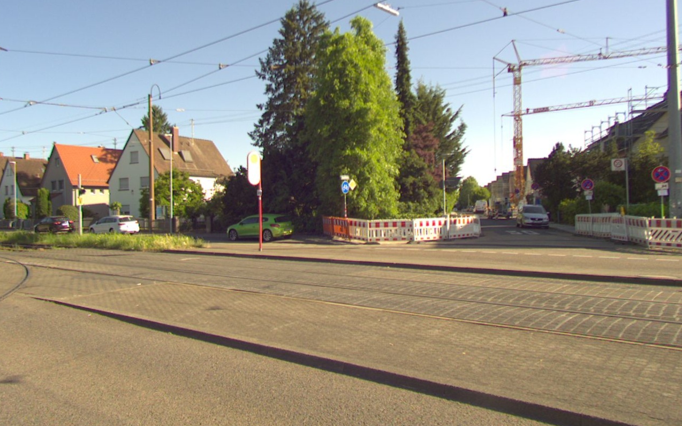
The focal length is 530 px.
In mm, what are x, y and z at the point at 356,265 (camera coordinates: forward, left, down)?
(14121, -377, 1341)

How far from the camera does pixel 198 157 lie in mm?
58647

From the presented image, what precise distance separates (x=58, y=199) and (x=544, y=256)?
5969cm

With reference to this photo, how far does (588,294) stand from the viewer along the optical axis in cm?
935

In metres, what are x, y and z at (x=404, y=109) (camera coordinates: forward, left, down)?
(39.31, -4.57, -7.30)

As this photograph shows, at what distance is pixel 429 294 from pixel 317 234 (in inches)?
840

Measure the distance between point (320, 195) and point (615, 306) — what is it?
23.0 meters

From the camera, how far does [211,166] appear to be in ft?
195

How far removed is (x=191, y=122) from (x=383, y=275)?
171 ft

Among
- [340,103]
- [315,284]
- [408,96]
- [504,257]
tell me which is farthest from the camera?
[408,96]

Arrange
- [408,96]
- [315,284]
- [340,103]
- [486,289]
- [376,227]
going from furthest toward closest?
[408,96], [340,103], [376,227], [315,284], [486,289]

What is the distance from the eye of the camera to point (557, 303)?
8.31 m

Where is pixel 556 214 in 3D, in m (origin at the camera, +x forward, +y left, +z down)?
(45.91, -17.69, 0.08)

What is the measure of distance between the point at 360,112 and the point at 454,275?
1713 cm

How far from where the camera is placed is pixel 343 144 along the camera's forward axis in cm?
2825

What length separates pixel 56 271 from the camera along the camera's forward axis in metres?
13.9

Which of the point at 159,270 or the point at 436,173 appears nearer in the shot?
the point at 159,270

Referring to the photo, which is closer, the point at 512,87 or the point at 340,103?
the point at 340,103

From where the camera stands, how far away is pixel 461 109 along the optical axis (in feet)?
161

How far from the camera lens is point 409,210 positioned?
3077 centimetres

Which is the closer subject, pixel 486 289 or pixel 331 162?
pixel 486 289

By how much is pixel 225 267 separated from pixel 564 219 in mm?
37609

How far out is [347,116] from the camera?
29.0 metres
